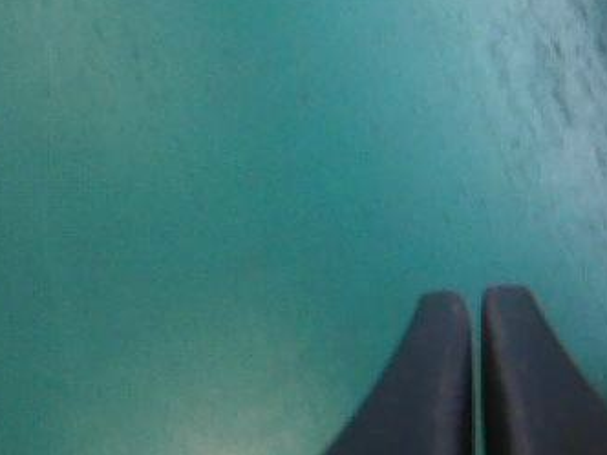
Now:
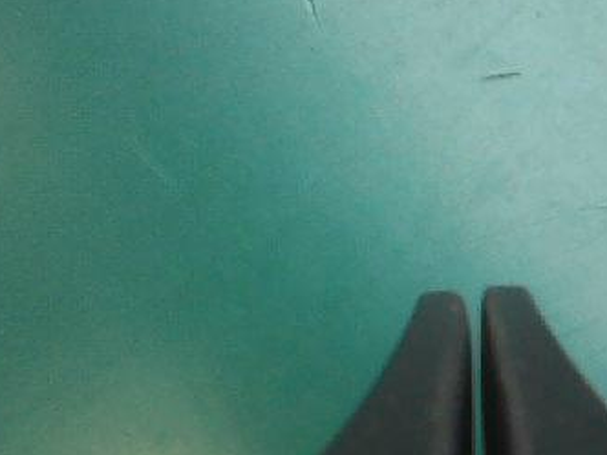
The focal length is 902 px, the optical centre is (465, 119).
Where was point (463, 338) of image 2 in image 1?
on the gripper
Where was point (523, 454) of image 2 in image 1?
on the gripper
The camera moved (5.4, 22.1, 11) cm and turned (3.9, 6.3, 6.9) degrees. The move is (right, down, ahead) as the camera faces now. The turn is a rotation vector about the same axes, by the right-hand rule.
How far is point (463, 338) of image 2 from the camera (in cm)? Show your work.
In image 1: it moves with the camera, so can't triangulate
Depth ≈ 10.1 cm
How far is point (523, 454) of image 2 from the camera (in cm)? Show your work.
In image 1: it moves with the camera, so can't triangulate
Depth ≈ 7.9 cm
